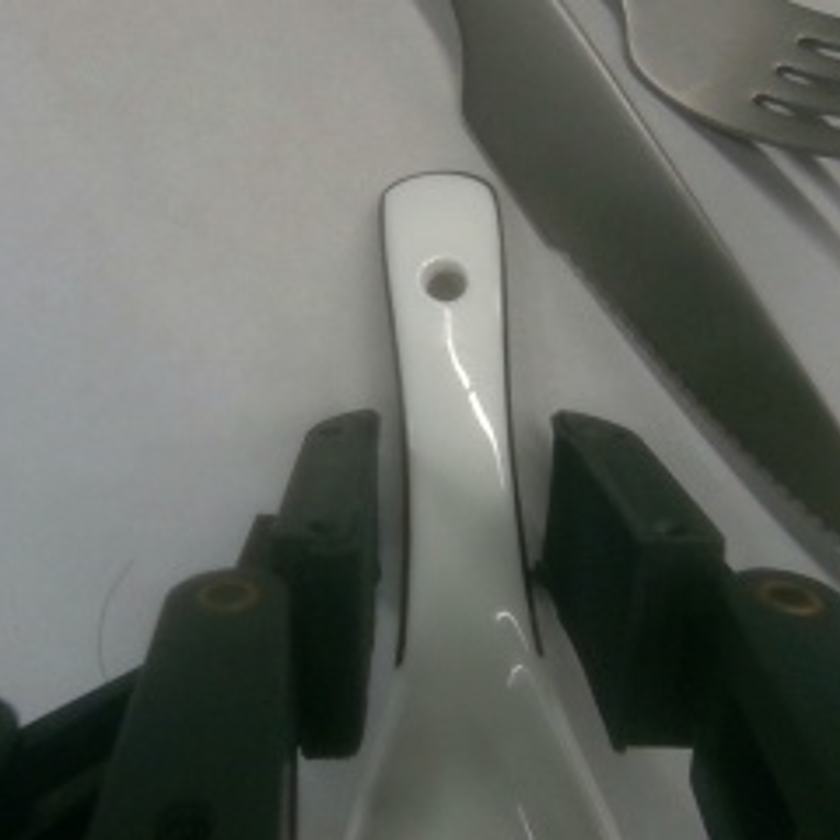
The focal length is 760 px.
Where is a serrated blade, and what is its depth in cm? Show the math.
Position in the image: (561, 131)
Opposite edges: (645, 343), (744, 277)
Size in the image = √((744 - 645)² + (343 - 277)²) = 119 px
Actual size ≈ 1.7 cm
Distance = focal length × actual size / size in the image = 760 × 1.7 / 119 = 10.9 cm
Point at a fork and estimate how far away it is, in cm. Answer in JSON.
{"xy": [803, 78], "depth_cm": 11.7}
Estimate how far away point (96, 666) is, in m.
0.112
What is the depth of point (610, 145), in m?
0.115
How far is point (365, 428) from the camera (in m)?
0.098
